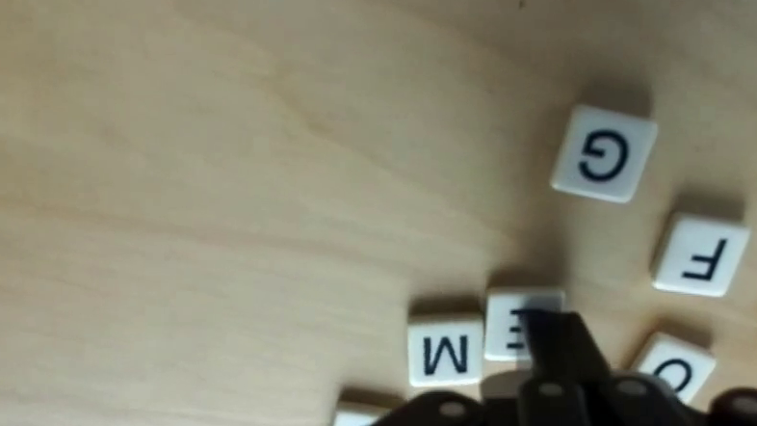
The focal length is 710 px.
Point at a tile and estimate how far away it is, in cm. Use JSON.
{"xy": [609, 139], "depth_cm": 14.9}
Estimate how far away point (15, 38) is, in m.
0.134
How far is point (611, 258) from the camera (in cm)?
16.7
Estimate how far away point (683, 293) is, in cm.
17.3
